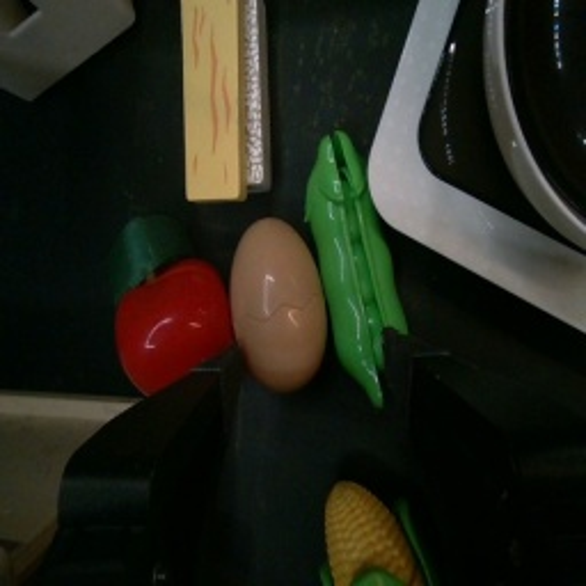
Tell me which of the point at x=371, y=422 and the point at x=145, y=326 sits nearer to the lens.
That's the point at x=145, y=326.
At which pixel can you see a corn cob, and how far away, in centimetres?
x=367, y=532, 16.0 centimeters
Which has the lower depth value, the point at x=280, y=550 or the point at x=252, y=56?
Looks like the point at x=252, y=56.
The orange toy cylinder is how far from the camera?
This image doesn't seem to have an orange toy cylinder in it.
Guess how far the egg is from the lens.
The camera is 14.6 centimeters from the egg.
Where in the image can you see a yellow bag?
I'd need a view that shows the yellow bag, and this one doesn't.
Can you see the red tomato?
Yes.
